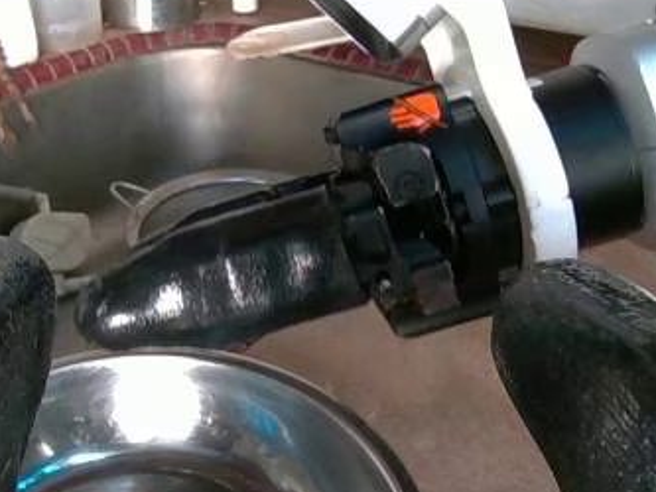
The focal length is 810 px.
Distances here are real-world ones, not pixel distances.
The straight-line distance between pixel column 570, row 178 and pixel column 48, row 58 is 49.1 cm.
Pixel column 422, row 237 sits 19.5 cm from the camera.
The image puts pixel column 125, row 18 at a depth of 64.9 cm.
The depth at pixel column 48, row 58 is 58.2 cm.
